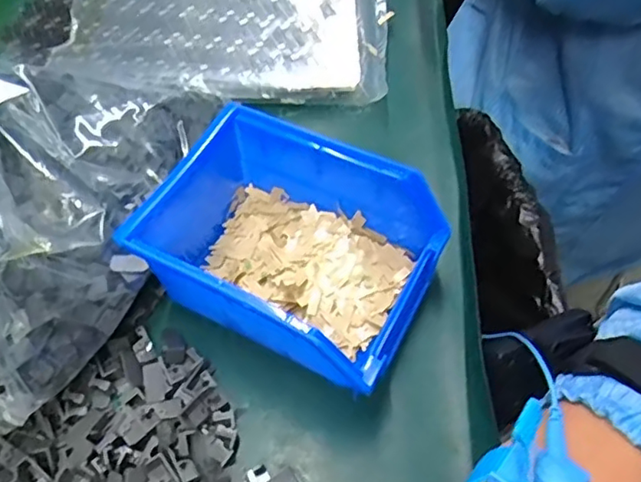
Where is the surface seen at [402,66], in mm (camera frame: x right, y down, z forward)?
(62, -132, 452)

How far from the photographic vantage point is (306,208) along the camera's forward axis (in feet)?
1.181

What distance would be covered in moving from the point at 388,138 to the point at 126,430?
25.5cm

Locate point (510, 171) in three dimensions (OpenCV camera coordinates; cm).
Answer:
(18.8, -6.9, 59.1)

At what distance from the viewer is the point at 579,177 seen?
2.156 ft

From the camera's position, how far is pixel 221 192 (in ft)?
1.215

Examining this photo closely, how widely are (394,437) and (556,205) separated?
18.83 inches

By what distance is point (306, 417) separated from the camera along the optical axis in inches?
12.30

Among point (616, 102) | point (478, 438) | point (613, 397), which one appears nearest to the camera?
point (613, 397)

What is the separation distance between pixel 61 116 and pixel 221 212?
4.30 inches

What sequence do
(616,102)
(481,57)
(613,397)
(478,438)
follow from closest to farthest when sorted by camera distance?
(613,397) → (478,438) → (616,102) → (481,57)

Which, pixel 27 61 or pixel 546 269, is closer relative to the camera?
pixel 27 61

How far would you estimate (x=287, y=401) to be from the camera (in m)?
0.318

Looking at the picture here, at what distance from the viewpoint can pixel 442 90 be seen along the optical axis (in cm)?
44.6

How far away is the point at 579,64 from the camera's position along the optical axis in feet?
1.974

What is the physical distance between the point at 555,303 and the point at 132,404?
0.358 metres

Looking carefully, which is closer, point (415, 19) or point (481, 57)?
point (415, 19)

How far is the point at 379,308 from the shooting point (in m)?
0.330

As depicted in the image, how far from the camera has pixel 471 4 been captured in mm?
692

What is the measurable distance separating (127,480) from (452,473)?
6.11 inches

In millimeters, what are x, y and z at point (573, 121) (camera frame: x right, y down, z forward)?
(268, -126, 635)

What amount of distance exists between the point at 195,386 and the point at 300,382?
0.056 metres
